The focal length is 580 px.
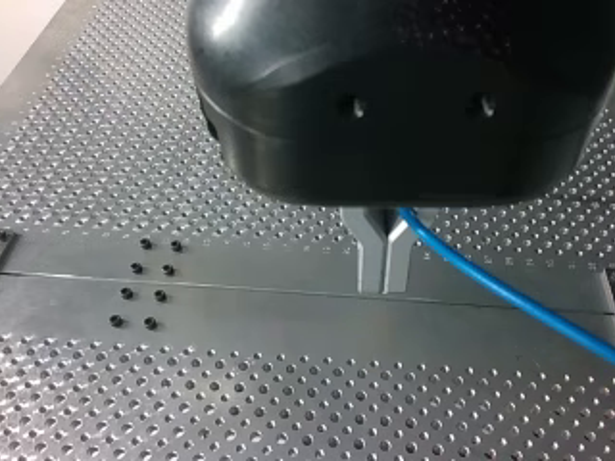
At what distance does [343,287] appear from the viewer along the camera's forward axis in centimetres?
54.5

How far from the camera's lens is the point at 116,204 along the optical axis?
24.57 inches

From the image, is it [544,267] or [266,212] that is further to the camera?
[266,212]

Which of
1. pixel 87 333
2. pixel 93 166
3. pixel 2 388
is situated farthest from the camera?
pixel 93 166

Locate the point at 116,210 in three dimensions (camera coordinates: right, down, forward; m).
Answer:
(-0.197, -0.021, 0.618)

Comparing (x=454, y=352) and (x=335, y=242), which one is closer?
(x=454, y=352)

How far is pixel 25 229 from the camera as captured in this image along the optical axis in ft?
1.976

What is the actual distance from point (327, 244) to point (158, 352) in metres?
0.189

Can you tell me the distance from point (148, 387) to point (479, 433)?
0.267 metres

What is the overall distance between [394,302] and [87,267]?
0.292 metres

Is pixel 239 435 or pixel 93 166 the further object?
pixel 93 166

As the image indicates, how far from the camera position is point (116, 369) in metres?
0.493

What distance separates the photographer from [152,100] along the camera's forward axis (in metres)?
0.747

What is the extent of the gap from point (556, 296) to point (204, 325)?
324mm

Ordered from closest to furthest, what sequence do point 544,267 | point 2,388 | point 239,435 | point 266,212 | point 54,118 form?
1. point 239,435
2. point 2,388
3. point 544,267
4. point 266,212
5. point 54,118

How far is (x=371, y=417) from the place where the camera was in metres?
0.457

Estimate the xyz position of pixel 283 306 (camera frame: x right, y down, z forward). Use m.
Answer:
(-0.022, 0.069, 0.532)

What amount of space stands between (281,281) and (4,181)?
33.1 cm

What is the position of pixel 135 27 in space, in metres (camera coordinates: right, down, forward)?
(-0.245, -0.290, 0.864)

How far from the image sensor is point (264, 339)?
50.9 centimetres

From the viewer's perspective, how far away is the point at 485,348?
0.498 m

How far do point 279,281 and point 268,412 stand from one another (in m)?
0.131

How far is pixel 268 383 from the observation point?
48.0 cm
